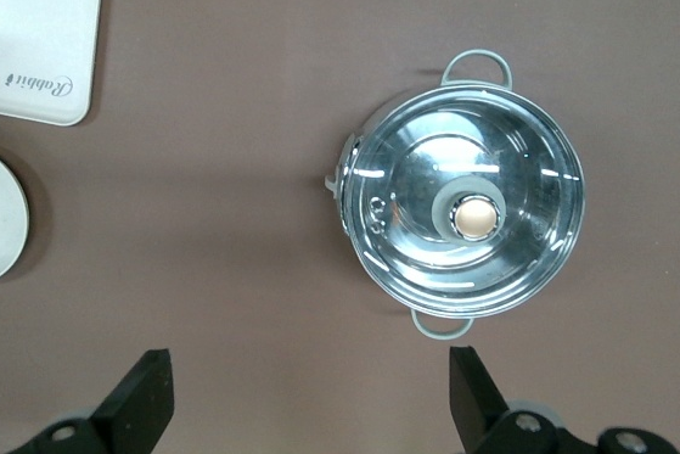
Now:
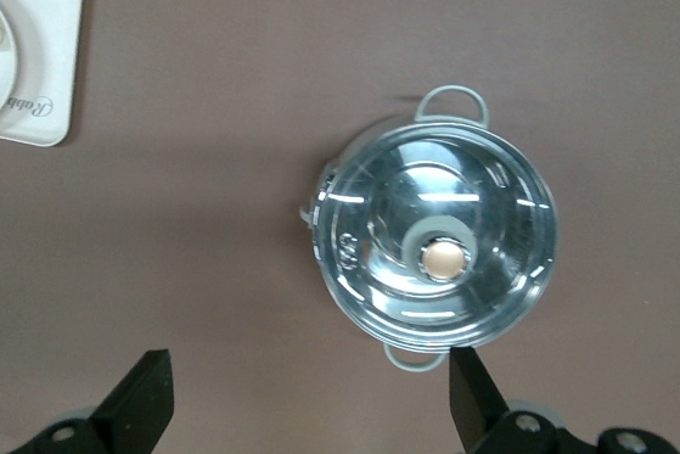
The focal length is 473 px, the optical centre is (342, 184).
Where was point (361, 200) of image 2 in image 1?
[385, 170]
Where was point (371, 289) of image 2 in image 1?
[397, 261]
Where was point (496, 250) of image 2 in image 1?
[523, 212]
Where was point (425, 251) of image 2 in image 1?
[456, 210]
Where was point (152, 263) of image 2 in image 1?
[172, 243]
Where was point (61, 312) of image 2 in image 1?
[80, 294]
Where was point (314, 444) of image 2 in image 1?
[337, 425]
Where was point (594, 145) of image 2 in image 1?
[612, 115]
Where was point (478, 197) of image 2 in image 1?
[499, 167]
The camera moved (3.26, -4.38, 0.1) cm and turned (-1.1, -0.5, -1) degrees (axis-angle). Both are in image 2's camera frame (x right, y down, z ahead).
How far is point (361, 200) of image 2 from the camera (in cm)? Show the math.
Match in image 1: (385, 170)
Lens distortion: small
With the camera's turn undone = (385, 170) rotated by (1.1, 0.5, 1) degrees = (390, 162)
Disparity in y = 162 − 200 = -38 px
Pixels from centre = 162 − 184 = -22 px
Depth = (focal length × move down − pixels from centre × move ahead) ÷ disparity = (473 × (-4.38) − (-22) × 0.1) ÷ (-38) = (-2071.74 − (-2.2)) ÷ (-38) = -2069.54 ÷ (-38) = 54.5 cm
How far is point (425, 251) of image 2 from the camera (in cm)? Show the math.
Match in image 1: (456, 210)
Lens distortion: small
With the camera's turn undone = (456, 210) rotated by (1.1, 0.5, 1) degrees = (460, 203)
Disparity in y = 203 − 251 = -48 px
Pixels from centre = 203 − 184 = 19 px
Depth = (focal length × move down − pixels from centre × move ahead) ÷ disparity = (473 × (-4.38) − 19 × 0.1) ÷ (-48) = (-2071.74 − 1.9) ÷ (-48) = -2073.64 ÷ (-48) = 43.2 cm
